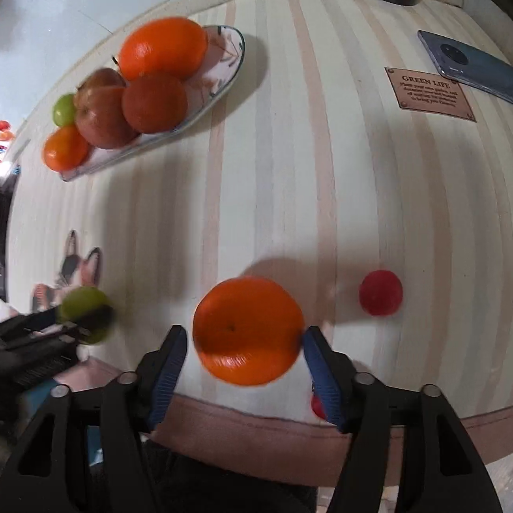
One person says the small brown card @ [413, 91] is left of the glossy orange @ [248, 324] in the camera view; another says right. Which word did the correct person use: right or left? Right.
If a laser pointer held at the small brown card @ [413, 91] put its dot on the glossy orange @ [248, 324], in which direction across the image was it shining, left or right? Left.
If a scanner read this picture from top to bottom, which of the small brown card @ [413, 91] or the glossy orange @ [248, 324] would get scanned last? The glossy orange.
